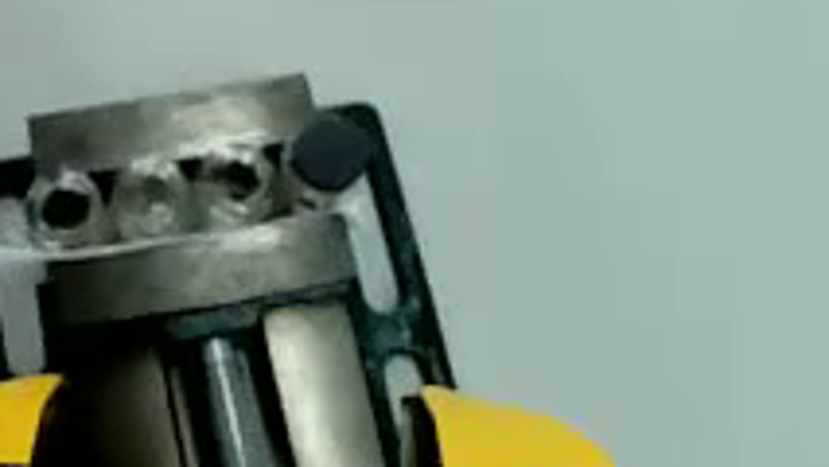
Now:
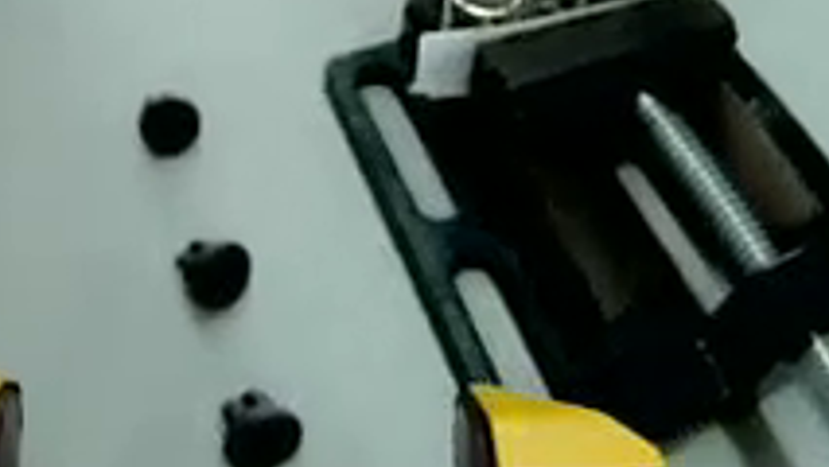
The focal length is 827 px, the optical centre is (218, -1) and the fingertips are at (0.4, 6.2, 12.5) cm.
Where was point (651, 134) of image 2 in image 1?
[209, 386]
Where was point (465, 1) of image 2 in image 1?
[42, 213]
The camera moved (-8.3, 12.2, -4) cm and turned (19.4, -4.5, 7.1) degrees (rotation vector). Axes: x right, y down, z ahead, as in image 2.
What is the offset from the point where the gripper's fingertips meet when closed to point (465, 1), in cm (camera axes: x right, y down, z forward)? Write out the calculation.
Same point in image 1: (42, 213)
Lens distortion: small
Without the rotation = (42, 213) rotated by (-19.4, 4.5, -7.1) degrees = (137, 569)
Shift in y = 569 − 1 = 568 px
Pixels from centre = 569 − (-1) = 570 px
Depth = (focal length × move down − pixels from centre × move ahead) / shift = (827 × 12.2 − 570 × (-4)) / 568 = (10089.4 − (-2280)) / 568 = 12369.4 / 568 = 21.8 cm
Right of the camera ≈ 6.7 cm
Down from the camera ≈ 0.1 cm
From the fingertips = (right, down, depth) − fingertips = (6.7, 0.1, 21.8) − (0.4, 6.2, 12.5) = (6.3, -6.1, 9.3) cm
Between the fingers? no
